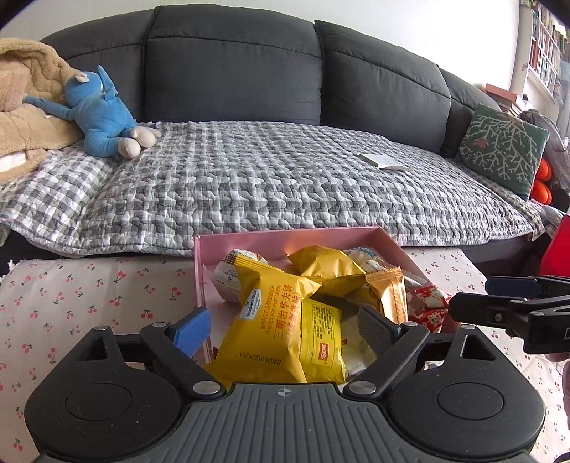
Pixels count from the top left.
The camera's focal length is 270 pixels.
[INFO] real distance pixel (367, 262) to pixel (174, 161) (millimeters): 350
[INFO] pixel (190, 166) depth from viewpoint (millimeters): 399
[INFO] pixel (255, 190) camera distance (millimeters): 366
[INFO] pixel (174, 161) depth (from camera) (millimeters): 413
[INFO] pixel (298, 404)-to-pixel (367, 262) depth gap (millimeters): 273
